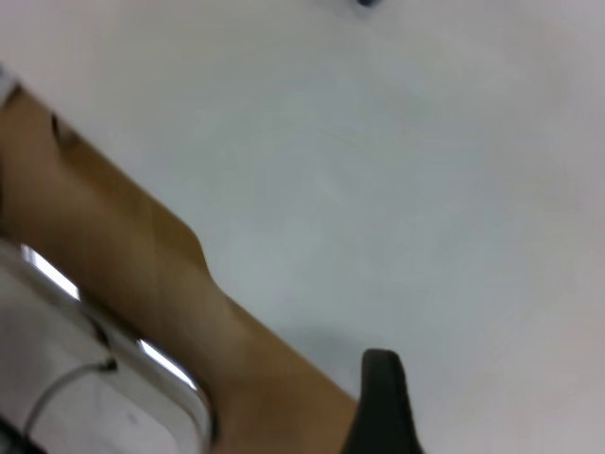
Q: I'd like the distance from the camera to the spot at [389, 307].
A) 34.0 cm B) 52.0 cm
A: B)
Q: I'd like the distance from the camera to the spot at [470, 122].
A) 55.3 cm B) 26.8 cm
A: A)
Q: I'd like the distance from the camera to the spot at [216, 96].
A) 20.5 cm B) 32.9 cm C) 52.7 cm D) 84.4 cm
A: C)
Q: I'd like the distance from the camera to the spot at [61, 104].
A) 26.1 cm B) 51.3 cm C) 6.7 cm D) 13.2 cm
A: B)
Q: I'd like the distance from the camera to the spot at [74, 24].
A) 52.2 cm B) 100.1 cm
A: A)
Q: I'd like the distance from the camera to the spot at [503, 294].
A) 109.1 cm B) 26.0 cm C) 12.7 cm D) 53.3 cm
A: D)
